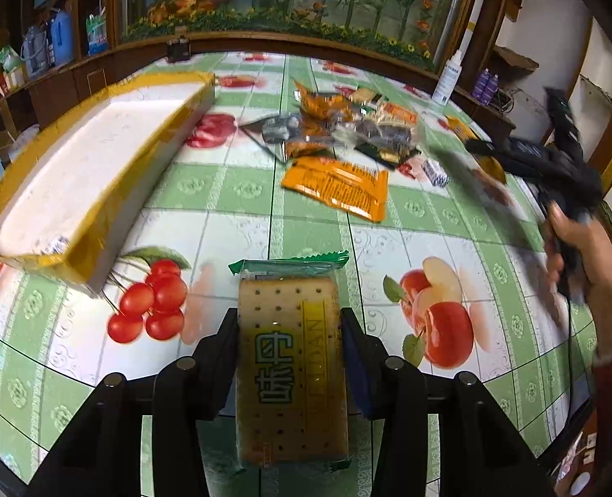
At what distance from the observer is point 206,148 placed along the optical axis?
22.3cm

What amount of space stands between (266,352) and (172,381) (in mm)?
43

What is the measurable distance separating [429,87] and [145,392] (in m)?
1.598

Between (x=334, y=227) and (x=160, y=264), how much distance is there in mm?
127

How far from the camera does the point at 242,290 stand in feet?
0.366

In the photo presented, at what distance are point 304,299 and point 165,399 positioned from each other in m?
0.072

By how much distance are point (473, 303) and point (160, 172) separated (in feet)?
0.929

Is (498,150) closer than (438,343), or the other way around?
(438,343)

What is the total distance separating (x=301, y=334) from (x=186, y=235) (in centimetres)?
10.9

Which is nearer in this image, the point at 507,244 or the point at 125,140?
the point at 125,140

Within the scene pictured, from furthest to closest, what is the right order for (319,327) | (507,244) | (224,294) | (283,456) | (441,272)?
1. (507,244)
2. (441,272)
3. (224,294)
4. (319,327)
5. (283,456)

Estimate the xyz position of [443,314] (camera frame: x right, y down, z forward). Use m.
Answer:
(0.101, 0.048, 0.164)

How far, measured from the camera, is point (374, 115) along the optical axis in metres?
0.238

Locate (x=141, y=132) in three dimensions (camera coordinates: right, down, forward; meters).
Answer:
(-0.183, -0.133, 0.224)

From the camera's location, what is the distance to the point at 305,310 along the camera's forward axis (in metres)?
0.110

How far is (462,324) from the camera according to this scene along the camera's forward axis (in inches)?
6.40

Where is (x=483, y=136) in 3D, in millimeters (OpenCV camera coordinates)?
(424, -261, 452)

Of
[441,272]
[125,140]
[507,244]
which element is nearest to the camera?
[441,272]

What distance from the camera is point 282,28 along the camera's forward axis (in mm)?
893

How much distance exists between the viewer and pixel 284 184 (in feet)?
0.659

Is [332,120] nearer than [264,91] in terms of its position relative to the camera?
Yes

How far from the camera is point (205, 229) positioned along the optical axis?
6.64 inches

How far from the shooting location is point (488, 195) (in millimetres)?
293
